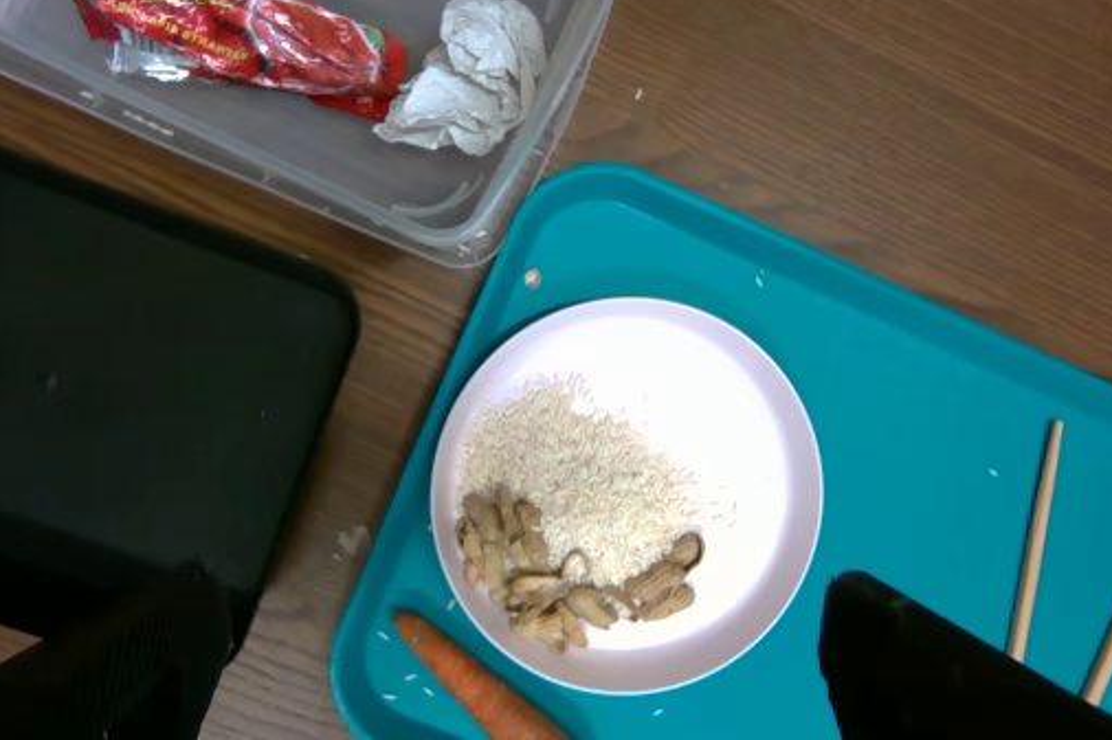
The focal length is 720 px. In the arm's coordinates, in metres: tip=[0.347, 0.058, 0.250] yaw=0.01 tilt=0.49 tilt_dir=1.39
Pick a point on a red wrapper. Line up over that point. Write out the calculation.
Red wrapper: pixel (190, 16)
Spot straight below the gripper: (471, 431)
Error right in the image ≈ -0.124 m
Error up in the image ≈ 0.179 m
Image right, in the arm's axes = (cos(yaw), sin(yaw)) = (cos(0.01), sin(0.01)) = (1.000, 0.010)
Image up, in the arm's axes = (-sin(yaw), cos(yaw)) = (-0.010, 1.000)
Move = error right · image right + error up · image up = -0.124 · (1.000, 0.010) + 0.179 · (-0.010, 1.000) = (-0.126, 0.178) m
New position = tip + move = (0.347, 0.058) + (-0.126, 0.178) = (0.221, 0.236) m
Distance to move = √((-0.126)² + 0.178²) = 0.218 m
Lined up before the move (within 0.02 m)? 0.218 ≥ 0.02, so no
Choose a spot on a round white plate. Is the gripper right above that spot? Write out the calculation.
Round white plate: pixel (669, 367)
Spot straight below the gripper: (471, 431)
Error right in the image ≈ 0.095 m
Error up in the image ≈ 0.032 m
Image right, in the arm's axes = (cos(yaw), sin(yaw)) = (cos(0.01), sin(0.01)) = (1.000, 0.010)
Image up, in the arm's axes = (-sin(yaw), cos(yaw)) = (-0.010, 1.000)
Move = error right · image right + error up · image up = 0.095 · (1.000, 0.010) + 0.032 · (-0.010, 1.000) = (0.095, 0.033) m
New position = tip + move = (0.347, 0.058) + (0.095, 0.033) = (0.442, 0.091) m
Distance to move = √(0.095² + 0.033²) = 0.101 m
Lined up (within 0.02 m)? 0.101 ≥ 0.02, so no
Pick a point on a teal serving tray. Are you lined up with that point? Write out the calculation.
Teal serving tray: pixel (932, 398)
Spot straight below the gripper: (471, 431)
Error right in the image ≈ 0.237 m
Error up in the image ≈ 0.018 m
Image right, in the arm's axes = (cos(yaw), sin(yaw)) = (cos(0.01), sin(0.01)) = (1.000, 0.010)
Image up, in the arm's axes = (-sin(yaw), cos(yaw)) = (-0.010, 1.000)
Move = error right · image right + error up · image up = 0.237 · (1.000, 0.010) + 0.018 · (-0.010, 1.000) = (0.237, 0.020) m
New position = tip + move = (0.347, 0.058) + (0.237, 0.020) = (0.584, 0.078) m
Distance to move = √(0.237² + 0.020²) = 0.238 m
Lined up (within 0.02 m)? 0.238 ≥ 0.02, so no
